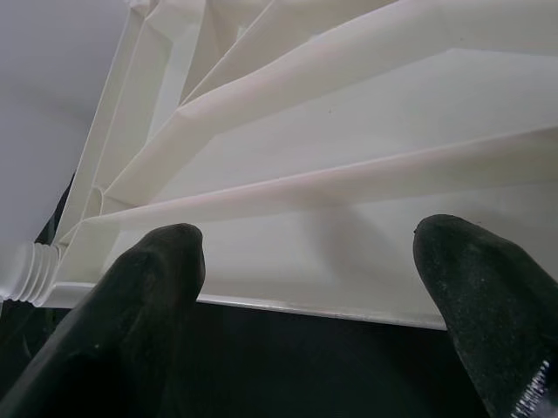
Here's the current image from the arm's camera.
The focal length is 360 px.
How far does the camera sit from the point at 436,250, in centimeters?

Estimated at 8.7cm.

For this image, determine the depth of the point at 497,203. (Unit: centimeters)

Roughly 10.3cm.

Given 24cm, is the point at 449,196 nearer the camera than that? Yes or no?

Yes

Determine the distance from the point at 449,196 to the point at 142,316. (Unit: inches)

3.7in or so.

